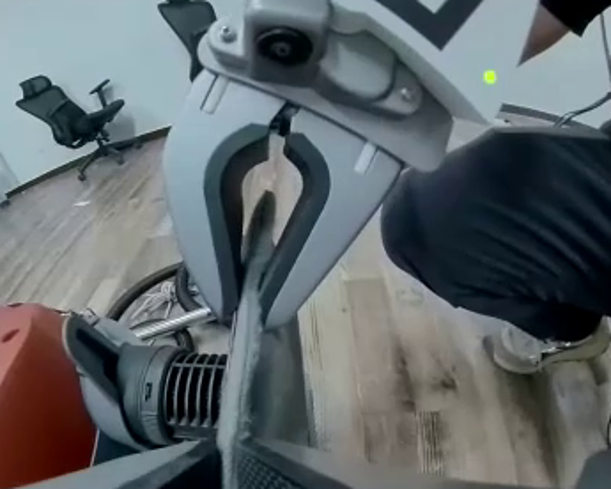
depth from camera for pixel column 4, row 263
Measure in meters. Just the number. 1.015
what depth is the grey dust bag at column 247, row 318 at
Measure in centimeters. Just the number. 11.8
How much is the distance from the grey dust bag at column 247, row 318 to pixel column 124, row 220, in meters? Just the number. 1.357
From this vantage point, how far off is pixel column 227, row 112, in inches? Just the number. 4.0
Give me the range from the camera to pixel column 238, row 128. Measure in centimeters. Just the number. 10.3
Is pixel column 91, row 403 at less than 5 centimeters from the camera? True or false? False.
